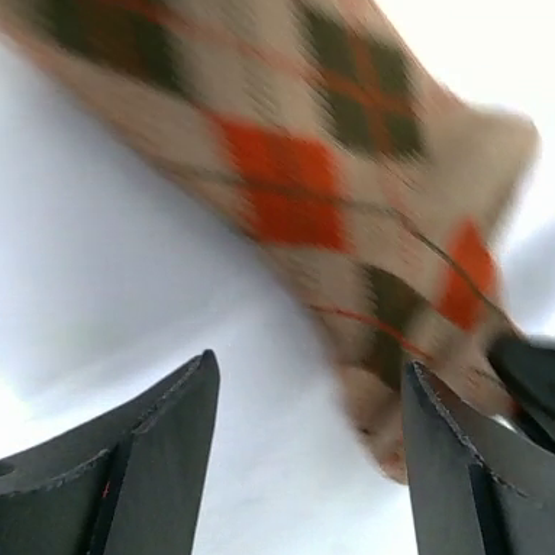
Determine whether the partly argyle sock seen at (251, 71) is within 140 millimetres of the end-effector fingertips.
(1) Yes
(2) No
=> (1) Yes
